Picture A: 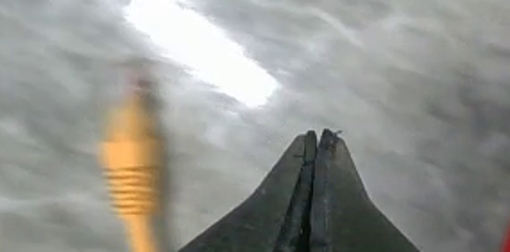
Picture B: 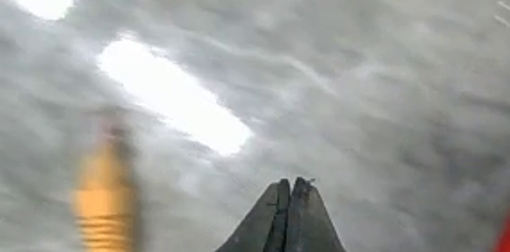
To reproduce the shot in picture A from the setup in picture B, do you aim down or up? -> down
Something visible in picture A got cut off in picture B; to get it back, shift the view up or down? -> down
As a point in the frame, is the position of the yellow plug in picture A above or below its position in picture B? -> above
